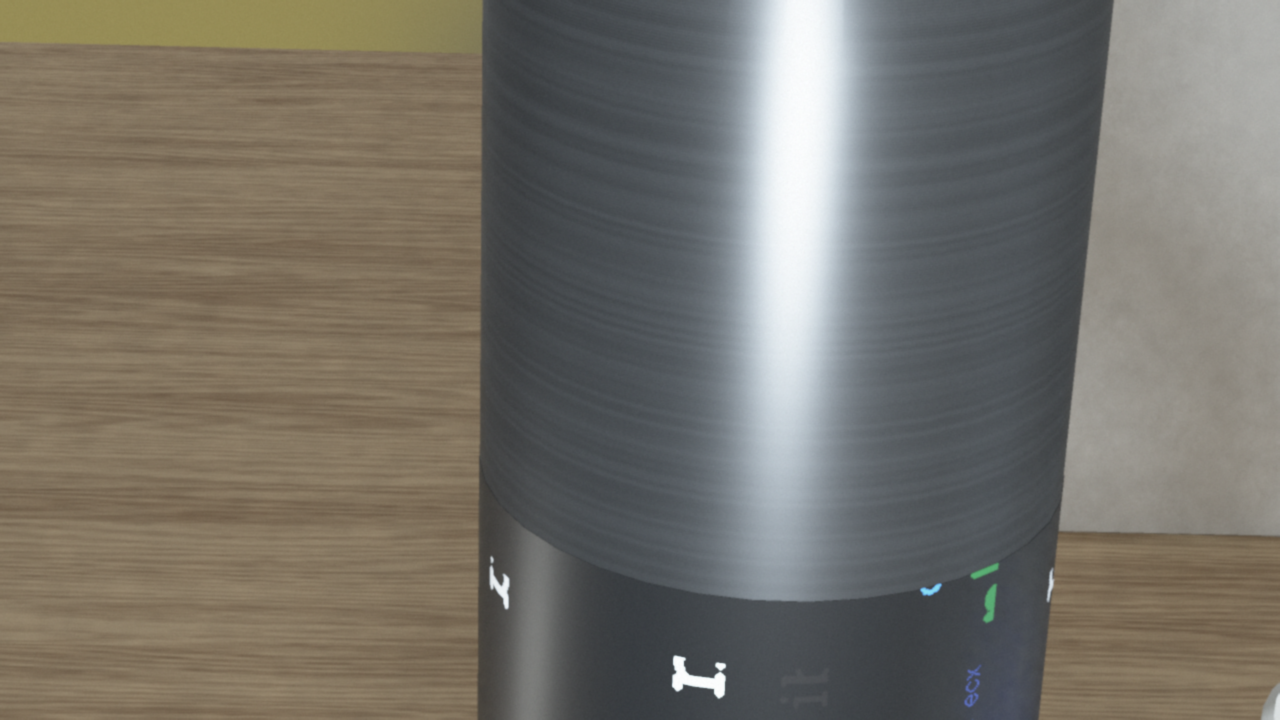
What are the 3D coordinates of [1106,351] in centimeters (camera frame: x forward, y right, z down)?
(354.5, 59.0, -1.1)

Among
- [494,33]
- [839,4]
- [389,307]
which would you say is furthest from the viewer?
[389,307]

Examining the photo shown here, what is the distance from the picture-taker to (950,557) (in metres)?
0.389

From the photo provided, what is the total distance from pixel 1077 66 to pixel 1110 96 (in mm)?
3085

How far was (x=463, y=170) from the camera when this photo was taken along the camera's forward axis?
4766 millimetres

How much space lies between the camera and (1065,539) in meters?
3.642

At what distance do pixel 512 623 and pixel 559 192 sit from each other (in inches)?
2.83

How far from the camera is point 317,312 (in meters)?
4.219

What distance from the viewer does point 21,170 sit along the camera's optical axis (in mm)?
4706

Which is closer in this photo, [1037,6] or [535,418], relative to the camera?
[1037,6]

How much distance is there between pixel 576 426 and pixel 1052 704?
2.959 meters

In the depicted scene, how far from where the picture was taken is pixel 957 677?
39.9 centimetres

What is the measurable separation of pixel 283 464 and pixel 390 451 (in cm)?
14.8

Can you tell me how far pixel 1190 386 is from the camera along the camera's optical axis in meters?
3.567

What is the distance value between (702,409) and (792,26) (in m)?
0.054

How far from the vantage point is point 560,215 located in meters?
0.375

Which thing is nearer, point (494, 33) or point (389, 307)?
point (494, 33)

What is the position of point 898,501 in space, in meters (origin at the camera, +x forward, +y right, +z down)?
(0.380, 0.035, 0.019)

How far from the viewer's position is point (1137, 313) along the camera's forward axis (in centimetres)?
352.3

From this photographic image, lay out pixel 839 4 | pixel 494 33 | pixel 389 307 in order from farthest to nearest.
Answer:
pixel 389 307 → pixel 494 33 → pixel 839 4

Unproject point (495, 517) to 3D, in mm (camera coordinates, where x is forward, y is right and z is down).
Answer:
(410, -21, 23)

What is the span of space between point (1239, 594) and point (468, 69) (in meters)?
2.186

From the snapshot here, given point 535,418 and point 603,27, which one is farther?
point 535,418
